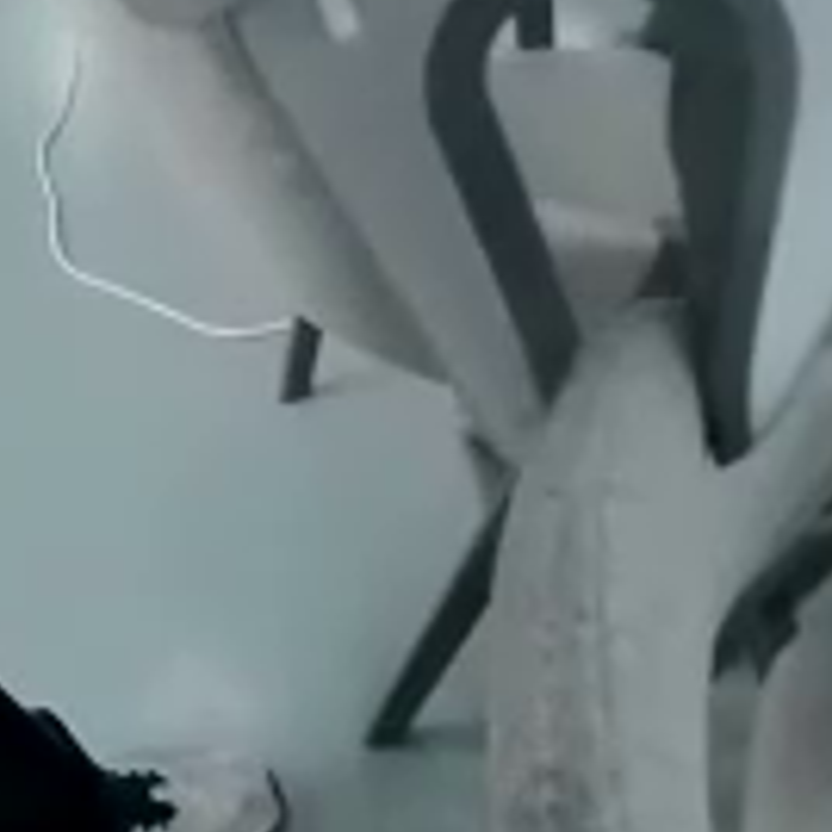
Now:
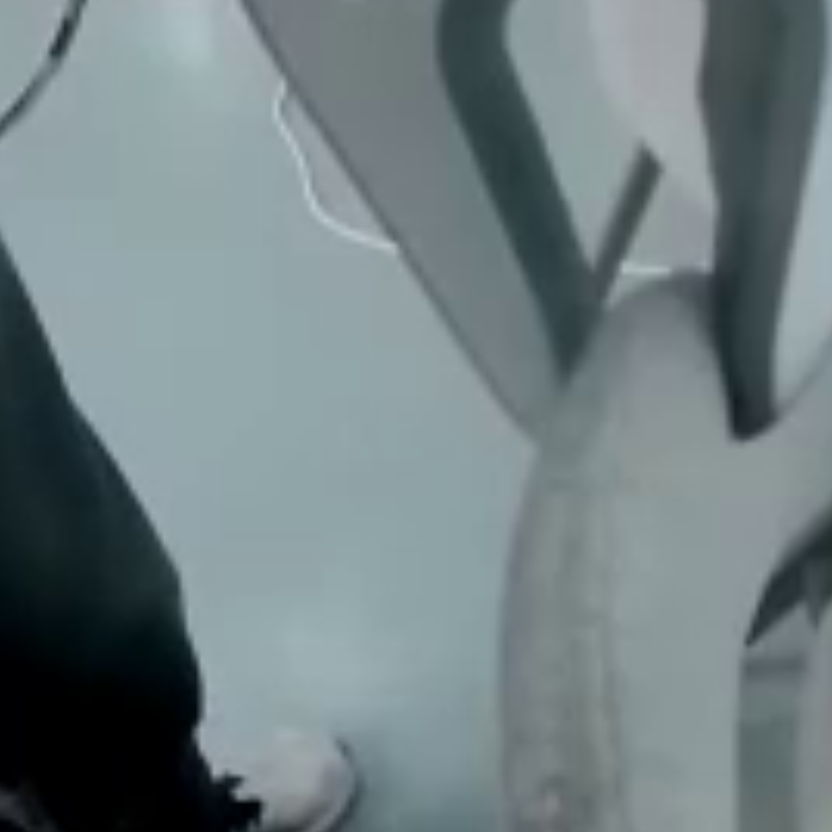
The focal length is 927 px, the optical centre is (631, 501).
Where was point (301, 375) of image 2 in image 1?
[15, 422]
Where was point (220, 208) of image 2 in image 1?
out of view
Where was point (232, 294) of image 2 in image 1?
out of view
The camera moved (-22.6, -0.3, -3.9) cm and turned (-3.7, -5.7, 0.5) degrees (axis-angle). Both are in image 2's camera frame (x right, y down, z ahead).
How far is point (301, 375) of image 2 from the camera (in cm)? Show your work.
Same point in image 1: (15, 422)
Lens distortion: too large to triangulate
Depth ~ 106.7 cm
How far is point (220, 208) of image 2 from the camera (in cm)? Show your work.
Same point in image 1: out of view, so can't triangulate
Depth ~ 117.2 cm
